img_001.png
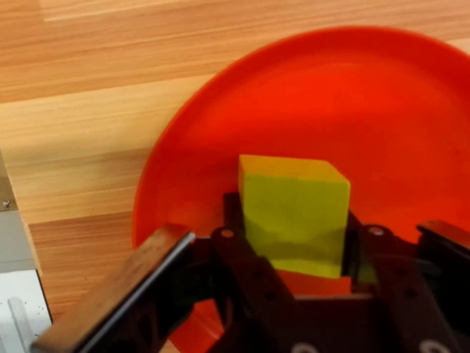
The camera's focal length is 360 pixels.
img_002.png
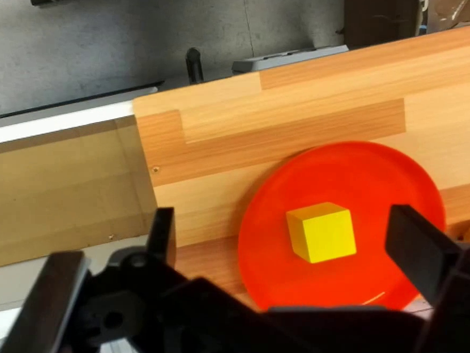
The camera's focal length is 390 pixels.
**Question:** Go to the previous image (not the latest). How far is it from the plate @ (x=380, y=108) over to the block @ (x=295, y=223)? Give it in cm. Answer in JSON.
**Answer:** {"result_cm": 8.0}

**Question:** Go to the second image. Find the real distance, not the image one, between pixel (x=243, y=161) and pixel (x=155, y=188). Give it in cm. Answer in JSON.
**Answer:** {"result_cm": 8.3}

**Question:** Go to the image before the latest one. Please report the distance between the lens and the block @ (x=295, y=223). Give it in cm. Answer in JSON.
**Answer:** {"result_cm": 14.1}

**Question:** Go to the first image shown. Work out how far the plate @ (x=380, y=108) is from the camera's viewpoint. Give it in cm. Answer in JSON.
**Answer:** {"result_cm": 18.0}

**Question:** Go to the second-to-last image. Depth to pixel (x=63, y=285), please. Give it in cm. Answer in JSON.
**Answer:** {"result_cm": 21.0}

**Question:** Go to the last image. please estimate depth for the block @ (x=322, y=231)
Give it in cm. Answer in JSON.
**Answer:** {"result_cm": 34.6}

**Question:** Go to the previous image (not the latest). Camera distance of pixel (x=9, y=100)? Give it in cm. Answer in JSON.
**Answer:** {"result_cm": 17.8}

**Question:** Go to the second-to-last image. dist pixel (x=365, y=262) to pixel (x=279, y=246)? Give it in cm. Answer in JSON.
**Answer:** {"result_cm": 3.9}

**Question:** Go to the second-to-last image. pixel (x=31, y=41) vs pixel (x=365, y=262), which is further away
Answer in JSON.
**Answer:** {"result": "pixel (x=31, y=41)"}

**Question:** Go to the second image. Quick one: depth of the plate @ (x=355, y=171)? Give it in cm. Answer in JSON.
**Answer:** {"result_cm": 36.4}

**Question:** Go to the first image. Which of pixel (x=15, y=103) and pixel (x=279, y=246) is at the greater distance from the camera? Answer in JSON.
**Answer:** {"result": "pixel (x=15, y=103)"}

